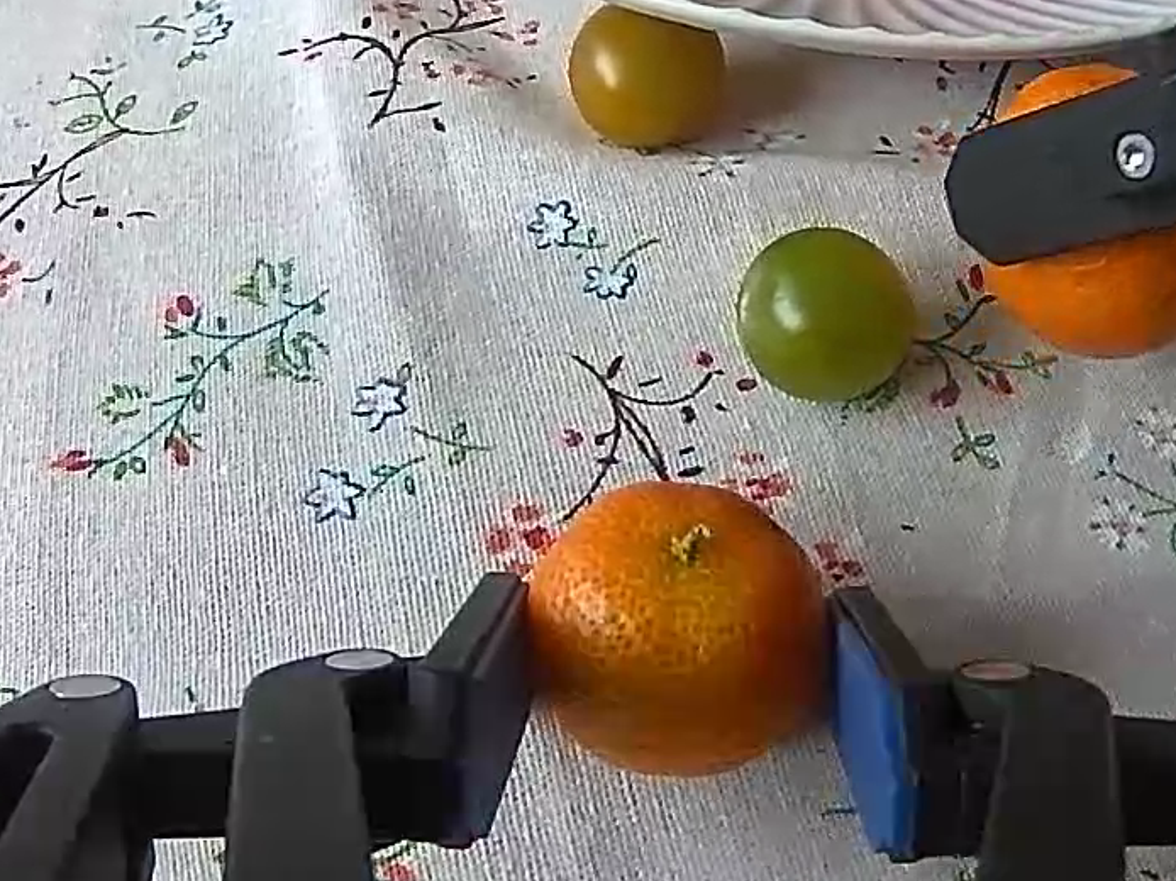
[INFO] deeper of the olive-brown tomato at (644, 75) and the green tomato at (822, 314): The olive-brown tomato
[INFO] true width of the green tomato at (822, 314): 2.8 centimetres
[INFO] the mandarin range from camera: 13.0 centimetres
